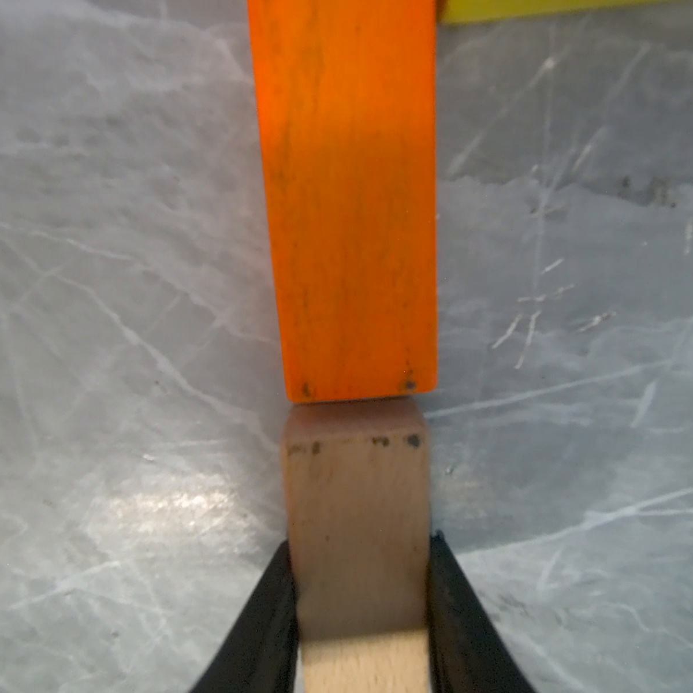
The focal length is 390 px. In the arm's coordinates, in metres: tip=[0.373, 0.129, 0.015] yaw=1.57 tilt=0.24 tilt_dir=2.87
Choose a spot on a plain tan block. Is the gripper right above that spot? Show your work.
Plain tan block: pixel (357, 498)
Spot straight below the gripper: (367, 560)
Gap right in the image ≈ -0.003 m
Gap up in the image ≈ 0.027 m
Image right, in the arm's axes = (cos(yaw), sin(yaw)) = (cos(1.57), sin(1.57)) = (0.001, 1.000)
Image up, in the arm's axes = (-sin(yaw), cos(yaw)) = (-1.000, 0.001)
Move = gap right × image right + gap up × image up = -0.003 × (0.001, 1.000) + 0.027 × (-1.000, 0.001) = (-0.027, -0.003) m
Target = tip + move = (0.373, 0.129) + (-0.027, -0.003) = (0.346, 0.126) m
Distance to move = √((-0.027)² + (-0.003)²) = 0.027 m
Lined up (within 0.02 m)? 0.027 ≥ 0.02, so no
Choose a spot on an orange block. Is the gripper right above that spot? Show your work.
Orange block: pixel (349, 211)
Spot straight below the gripper: (367, 560)
Gap right in the image ≈ -0.004 m
Gap up in the image ≈ 0.075 m
Image right, in the arm's axes = (cos(yaw), sin(yaw)) = (cos(1.57), sin(1.57)) = (0.001, 1.000)
Image up, in the arm's axes = (-sin(yaw), cos(yaw)) = (-1.000, 0.001)
Move = gap right × image right + gap up × image up = -0.004 × (0.001, 1.000) + 0.075 × (-1.000, 0.001) = (-0.075, -0.004) m
Target = tip + move = (0.373, 0.129) + (-0.075, -0.004) = (0.298, 0.125) m
Distance to move = √((-0.075)² + (-0.004)²) = 0.075 m
Lined up (within 0.02 m)? 0.075 ≥ 0.02, so no
